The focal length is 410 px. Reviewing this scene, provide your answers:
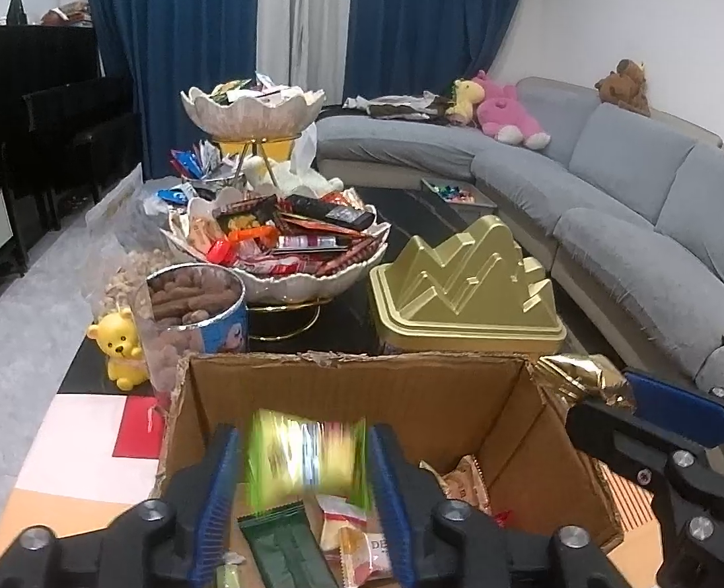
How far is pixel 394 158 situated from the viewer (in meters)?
1.806

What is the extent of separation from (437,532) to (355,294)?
52.8 centimetres

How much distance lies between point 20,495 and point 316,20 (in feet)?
8.721

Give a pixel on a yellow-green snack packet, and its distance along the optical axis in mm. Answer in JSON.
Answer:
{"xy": [308, 457], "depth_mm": 105}

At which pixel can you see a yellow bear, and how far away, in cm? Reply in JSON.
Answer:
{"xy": [120, 345], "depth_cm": 35.8}

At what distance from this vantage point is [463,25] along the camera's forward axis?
2.216 metres

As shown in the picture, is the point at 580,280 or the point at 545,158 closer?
the point at 580,280

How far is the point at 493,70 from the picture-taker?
248.2 cm

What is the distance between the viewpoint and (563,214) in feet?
4.019

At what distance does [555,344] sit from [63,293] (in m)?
1.494

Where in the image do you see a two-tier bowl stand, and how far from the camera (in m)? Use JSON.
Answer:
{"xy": [282, 253], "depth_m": 0.446}

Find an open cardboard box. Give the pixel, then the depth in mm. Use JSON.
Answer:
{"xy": [348, 385], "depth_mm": 255}

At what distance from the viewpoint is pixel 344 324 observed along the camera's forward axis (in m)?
0.531

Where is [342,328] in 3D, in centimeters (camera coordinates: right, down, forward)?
(-2.5, 4.5, 52.4)

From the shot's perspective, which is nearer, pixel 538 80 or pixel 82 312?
pixel 82 312

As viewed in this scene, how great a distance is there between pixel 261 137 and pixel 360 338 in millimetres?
284

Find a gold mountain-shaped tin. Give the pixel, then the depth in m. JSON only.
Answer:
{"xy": [467, 292], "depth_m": 0.374}

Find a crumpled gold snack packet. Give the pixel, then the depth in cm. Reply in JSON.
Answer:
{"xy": [579, 375], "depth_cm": 12.3}

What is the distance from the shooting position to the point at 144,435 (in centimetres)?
33.4

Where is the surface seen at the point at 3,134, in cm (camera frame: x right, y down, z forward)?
(-129.8, -65.8, 98.8)

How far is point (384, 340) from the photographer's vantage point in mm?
375

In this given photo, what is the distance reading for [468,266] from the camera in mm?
375

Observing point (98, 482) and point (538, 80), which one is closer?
point (98, 482)
